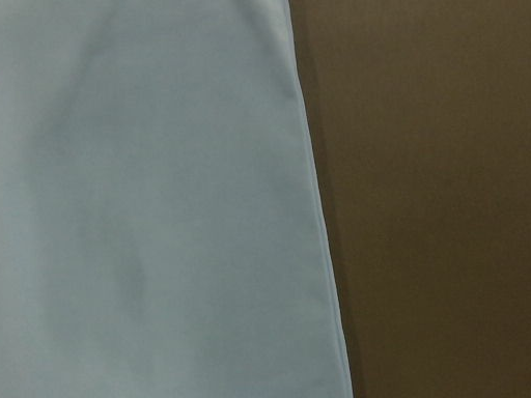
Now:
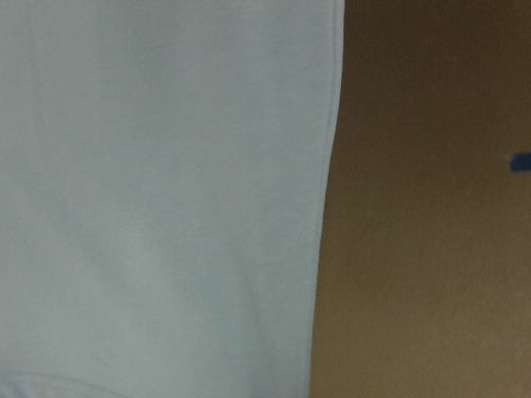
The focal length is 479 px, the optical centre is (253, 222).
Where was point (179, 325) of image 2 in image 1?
out of view
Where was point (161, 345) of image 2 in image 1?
out of view
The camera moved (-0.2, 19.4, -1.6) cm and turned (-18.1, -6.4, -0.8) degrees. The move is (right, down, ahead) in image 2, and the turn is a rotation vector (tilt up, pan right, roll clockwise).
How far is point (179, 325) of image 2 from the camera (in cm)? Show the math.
Match in image 1: out of view, so can't triangulate
Estimated depth ≈ 18.8 cm
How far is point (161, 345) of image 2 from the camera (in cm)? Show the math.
Match in image 1: out of view, so can't triangulate
Estimated depth ≈ 19.4 cm
